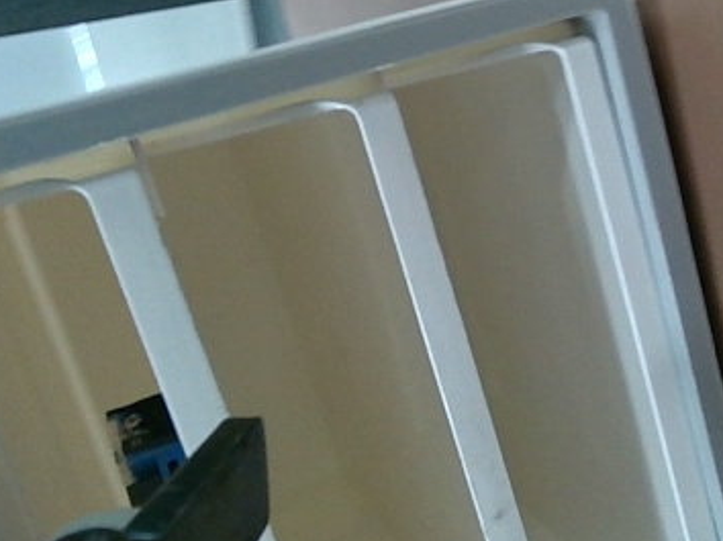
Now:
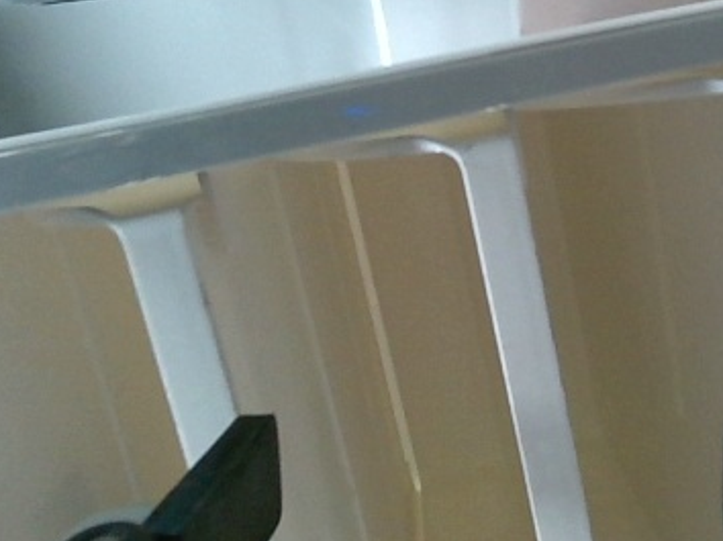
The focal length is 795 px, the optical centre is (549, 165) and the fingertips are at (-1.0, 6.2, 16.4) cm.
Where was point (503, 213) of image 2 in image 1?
[391, 152]
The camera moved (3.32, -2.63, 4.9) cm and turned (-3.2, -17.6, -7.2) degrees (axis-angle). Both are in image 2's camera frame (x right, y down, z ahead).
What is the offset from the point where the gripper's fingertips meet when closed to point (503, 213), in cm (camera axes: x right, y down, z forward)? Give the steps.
Same point in image 1: (391, 152)
Lens distortion: small
With the camera's turn undone = (391, 152) rotated by (3.2, 17.6, 7.2) degrees = (643, 104)
Disparity in x = 643 - 503 = 140 px
Pixels from centre = 643 - 549 = 94 px
Depth = (focal length · move right - pixels from centre · move ahead) / disparity = (795 · 3.32 - 94 · 4.9) / 140 = (2639.4 - 460.6) / 140 = 2178.8 / 140 = 15.6 cm
Right of the camera = (x - centre x) · depth / focal length = (503 - 549) · 15.6 / 795 = -0.9 cm
Down from the camera = (y - centre y) · depth / focal length = (213 - 165) · 15.6 / 795 = 0.9 cm
Offset = (right, down, depth) - fingertips = (-0.9, 0.9, 15.6) - (-1.0, 6.2, 16.4) = (0.1, -5.3, -0.8) cm
Would closing now pinch that exact spot? no
